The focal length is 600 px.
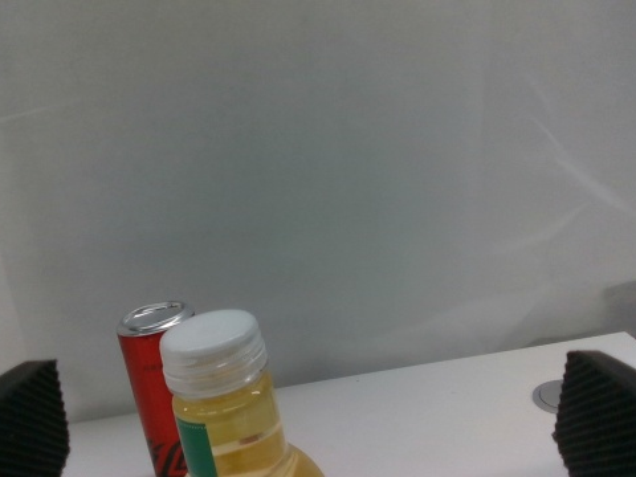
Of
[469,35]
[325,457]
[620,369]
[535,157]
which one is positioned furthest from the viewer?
[535,157]

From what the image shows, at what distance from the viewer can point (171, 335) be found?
23.1cm

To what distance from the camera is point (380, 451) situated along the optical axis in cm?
48.4

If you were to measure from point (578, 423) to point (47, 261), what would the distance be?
55.9 cm

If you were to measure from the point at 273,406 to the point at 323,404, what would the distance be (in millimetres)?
345

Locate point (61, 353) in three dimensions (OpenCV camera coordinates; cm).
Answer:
(-26.3, 11.8, 60.3)

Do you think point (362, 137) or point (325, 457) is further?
point (362, 137)

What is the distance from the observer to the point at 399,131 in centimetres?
58.3

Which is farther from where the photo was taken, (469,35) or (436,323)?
(436,323)

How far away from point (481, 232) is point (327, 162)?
0.176m

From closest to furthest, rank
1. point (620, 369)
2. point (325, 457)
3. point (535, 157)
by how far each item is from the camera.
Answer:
point (620, 369) < point (325, 457) < point (535, 157)

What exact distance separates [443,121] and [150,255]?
1.032 ft

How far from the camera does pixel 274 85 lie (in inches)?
21.95

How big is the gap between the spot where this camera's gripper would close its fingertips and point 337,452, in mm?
396

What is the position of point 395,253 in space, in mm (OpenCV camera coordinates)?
(79, 16, 615)

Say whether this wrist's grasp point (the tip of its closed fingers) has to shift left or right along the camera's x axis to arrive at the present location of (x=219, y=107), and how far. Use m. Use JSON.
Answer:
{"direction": "left", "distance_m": 0.093}

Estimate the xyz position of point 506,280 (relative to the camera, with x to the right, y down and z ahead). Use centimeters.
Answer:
(19.7, 4.4, 64.0)

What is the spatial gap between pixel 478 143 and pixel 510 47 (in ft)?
0.304

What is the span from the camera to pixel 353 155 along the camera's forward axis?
58.4cm

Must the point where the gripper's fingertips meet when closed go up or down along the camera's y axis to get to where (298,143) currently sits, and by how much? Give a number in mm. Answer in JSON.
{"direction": "up", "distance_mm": 124}

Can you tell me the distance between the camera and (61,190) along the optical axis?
56.1 centimetres

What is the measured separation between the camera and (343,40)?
0.554 m

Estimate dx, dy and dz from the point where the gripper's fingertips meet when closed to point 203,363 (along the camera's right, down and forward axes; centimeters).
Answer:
(-4.3, 1.3, 9.8)

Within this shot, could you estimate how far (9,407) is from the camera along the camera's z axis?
0.096 m

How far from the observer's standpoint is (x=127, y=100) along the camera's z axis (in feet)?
1.793

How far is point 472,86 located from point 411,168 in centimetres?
9.5

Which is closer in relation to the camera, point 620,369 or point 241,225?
point 620,369
